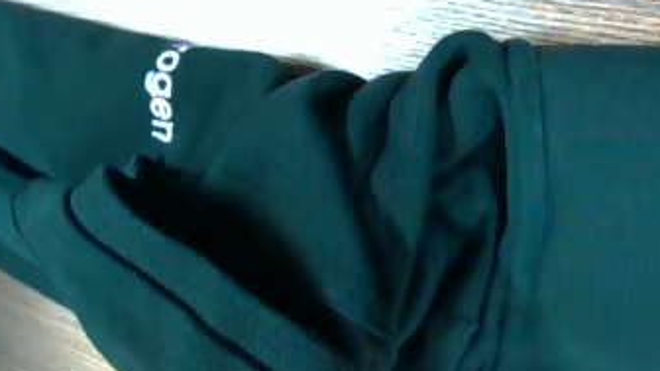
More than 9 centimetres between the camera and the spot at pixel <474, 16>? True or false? true
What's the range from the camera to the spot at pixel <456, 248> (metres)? roughly 0.185 metres
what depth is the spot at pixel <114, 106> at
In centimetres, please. roughly 26.0 centimetres
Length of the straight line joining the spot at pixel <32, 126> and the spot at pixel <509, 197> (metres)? roughly 0.215 metres
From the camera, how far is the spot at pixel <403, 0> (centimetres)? roughly 19.9 centimetres
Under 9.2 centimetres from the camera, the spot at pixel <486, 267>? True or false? false
